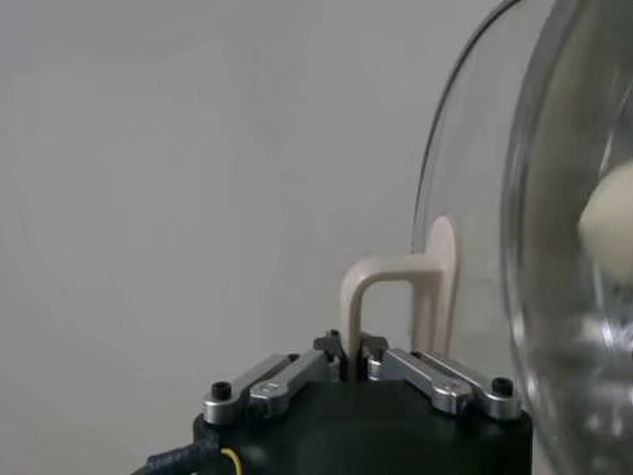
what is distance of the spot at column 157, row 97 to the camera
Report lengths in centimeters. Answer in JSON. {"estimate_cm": 51.6}
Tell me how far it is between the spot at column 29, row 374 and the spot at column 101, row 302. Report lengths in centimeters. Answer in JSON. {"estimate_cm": 15.3}
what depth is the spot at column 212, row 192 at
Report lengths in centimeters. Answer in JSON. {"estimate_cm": 52.3}
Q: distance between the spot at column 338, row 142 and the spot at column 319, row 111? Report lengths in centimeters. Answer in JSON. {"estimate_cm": 4.2}
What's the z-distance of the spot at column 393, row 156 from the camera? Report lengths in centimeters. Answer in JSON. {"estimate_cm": 49.4}
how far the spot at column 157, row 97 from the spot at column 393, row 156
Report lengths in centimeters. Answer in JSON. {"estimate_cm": 29.3}
